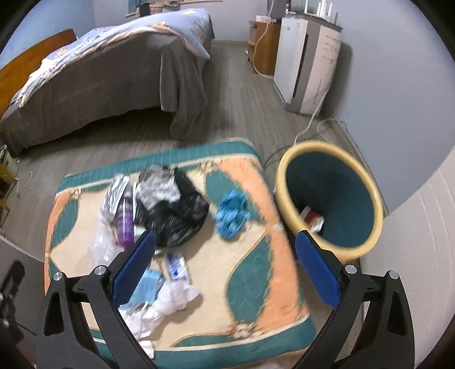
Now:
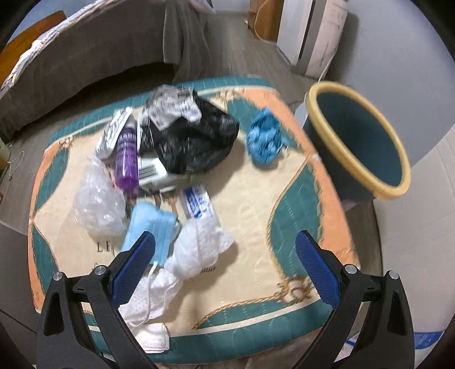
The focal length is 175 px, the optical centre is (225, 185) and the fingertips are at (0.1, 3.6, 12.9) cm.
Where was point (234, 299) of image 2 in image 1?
[198, 331]
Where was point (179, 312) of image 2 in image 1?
[161, 335]
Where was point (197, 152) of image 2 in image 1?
[176, 229]
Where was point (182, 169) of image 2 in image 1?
[164, 242]
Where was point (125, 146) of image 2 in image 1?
[124, 215]
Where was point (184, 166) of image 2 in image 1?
[166, 240]
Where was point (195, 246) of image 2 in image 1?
[170, 297]
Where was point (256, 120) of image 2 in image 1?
[223, 201]
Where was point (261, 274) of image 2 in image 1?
[217, 317]
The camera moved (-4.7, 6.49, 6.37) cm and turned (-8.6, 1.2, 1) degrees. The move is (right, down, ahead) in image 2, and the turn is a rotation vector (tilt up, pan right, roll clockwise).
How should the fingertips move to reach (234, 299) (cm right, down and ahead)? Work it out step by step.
Match in image 1: (198, 331)
Lens distortion: too large to triangulate
Depth ≈ 14.3 cm
Right of the camera ≈ 0.9 cm
Down from the camera ≈ 11.1 cm
Offset = (right, down, depth) - fingertips = (0.9, 11.1, 14.3) - (0.1, 3.6, 12.9) = (0.8, 7.5, 1.4) cm
Between the fingers? no
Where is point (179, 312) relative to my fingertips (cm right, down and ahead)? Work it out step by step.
Match in image 1: (161, 335)
Lens distortion: too large to triangulate
Depth ≈ 13.6 cm
Right of the camera ≈ -4.6 cm
Down from the camera ≈ 12.7 cm
Offset = (right, down, depth) - fingertips = (-4.6, 12.7, 13.6) - (0.1, 3.6, 12.9) = (-4.7, 9.1, 0.7) cm
Between the fingers? no
